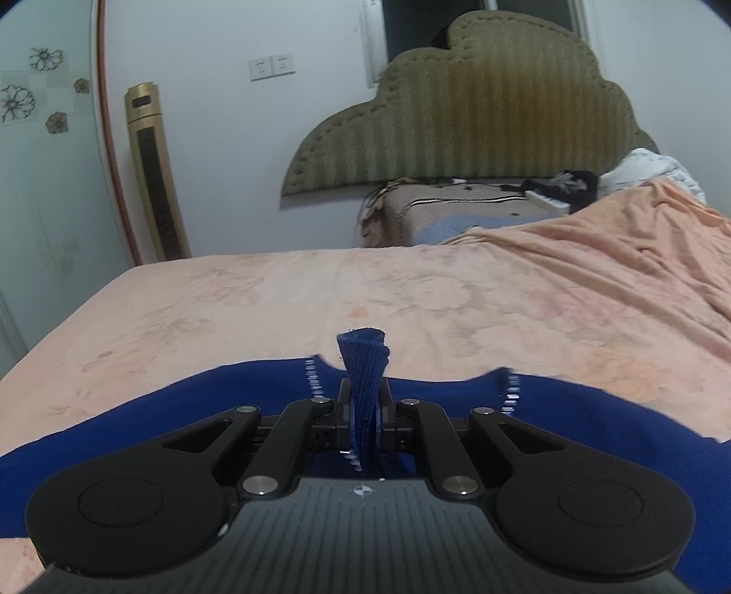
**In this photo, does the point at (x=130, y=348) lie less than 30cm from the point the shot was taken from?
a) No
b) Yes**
a

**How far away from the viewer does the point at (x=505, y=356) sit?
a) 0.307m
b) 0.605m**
a

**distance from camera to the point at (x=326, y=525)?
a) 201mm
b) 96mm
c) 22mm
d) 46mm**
d

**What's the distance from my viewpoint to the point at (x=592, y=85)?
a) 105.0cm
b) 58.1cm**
a

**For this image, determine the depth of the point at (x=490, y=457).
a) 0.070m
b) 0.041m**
a

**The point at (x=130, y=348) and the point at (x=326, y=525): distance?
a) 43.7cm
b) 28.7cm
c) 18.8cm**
a

